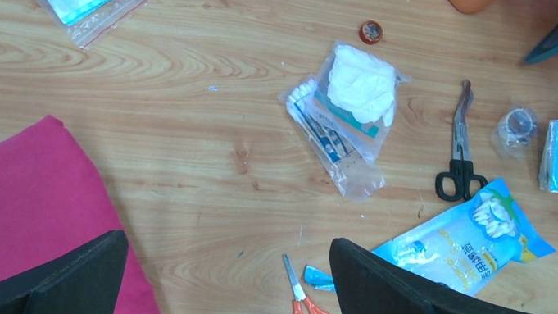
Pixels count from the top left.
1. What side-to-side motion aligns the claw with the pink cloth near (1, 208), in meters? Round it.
left 0.18 meters
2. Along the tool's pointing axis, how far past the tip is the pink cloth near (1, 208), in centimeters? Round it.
approx. 8 centimeters
